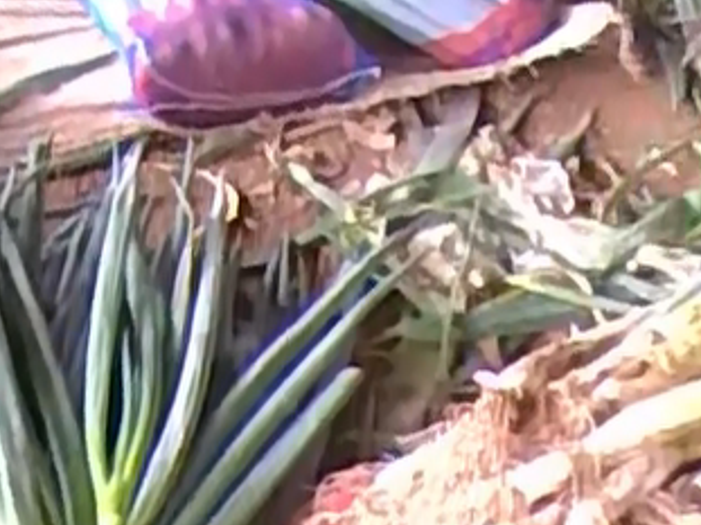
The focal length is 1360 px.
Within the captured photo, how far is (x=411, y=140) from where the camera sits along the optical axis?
1610mm

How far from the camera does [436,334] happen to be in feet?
4.11

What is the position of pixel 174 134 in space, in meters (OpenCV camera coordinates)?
(-0.193, -0.141, 1.486)

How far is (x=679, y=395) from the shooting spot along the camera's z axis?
83.3 cm

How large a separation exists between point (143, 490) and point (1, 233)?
30.8 centimetres

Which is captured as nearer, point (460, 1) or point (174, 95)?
point (174, 95)

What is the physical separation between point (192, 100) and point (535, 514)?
817 millimetres

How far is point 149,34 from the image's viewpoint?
1524 mm

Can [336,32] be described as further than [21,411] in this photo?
Yes

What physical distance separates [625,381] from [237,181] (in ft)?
2.26

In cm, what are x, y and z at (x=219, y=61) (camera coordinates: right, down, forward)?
(-15.1, -23.2, 156.5)

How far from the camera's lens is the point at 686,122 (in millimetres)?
1839

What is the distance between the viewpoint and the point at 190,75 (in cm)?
149.7

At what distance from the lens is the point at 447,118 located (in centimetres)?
163.3

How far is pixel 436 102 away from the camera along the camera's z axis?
1628 millimetres

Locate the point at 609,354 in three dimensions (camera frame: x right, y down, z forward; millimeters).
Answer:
(166, 58, 884)

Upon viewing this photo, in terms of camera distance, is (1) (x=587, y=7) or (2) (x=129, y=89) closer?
(2) (x=129, y=89)

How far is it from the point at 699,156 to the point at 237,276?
623mm

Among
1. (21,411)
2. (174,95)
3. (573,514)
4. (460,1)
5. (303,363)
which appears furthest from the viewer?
(460,1)

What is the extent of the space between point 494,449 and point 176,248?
0.47 m

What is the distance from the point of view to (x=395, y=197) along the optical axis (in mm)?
1473

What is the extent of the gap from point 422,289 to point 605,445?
0.49 meters

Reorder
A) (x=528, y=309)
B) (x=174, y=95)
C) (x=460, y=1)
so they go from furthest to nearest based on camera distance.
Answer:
(x=460, y=1) → (x=174, y=95) → (x=528, y=309)
